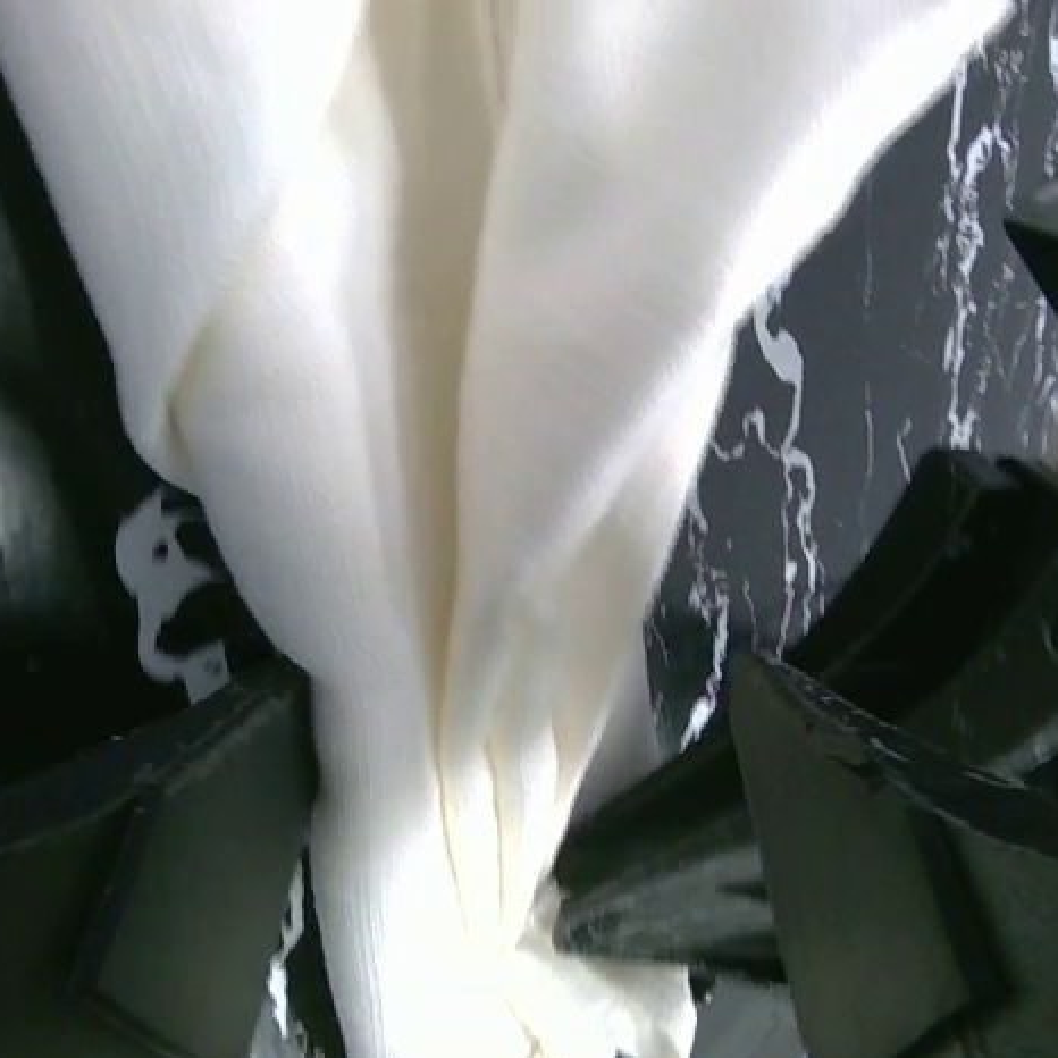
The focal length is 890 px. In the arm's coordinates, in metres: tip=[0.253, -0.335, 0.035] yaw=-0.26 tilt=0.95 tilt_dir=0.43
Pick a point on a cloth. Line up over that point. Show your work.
Cloth: pixel (425, 259)
Where the gripper would land: (507, 660)
Gap right in the picture ≈ -0.009 m
Gap up in the picture ≈ 0.065 m
Picture right, in the arm's axes = (cos(yaw), sin(yaw)) = (cos(-0.26), sin(-0.26)) = (0.966, -0.257)
Picture up, in the arm's axes = (-sin(yaw), cos(yaw)) = (0.257, 0.966)
Move = gap right · picture right + gap up · picture up = -0.009 · (0.966, -0.257) + 0.065 · (0.257, 0.966) = (0.008, 0.065) m
Target = tip + move = (0.253, -0.335) + (0.008, 0.065) = (0.261, -0.270) m
Distance to move = √(0.008² + 0.065²) = 0.065 m
Lined up already (within 0.02 m)? 0.065 ≥ 0.02, so no
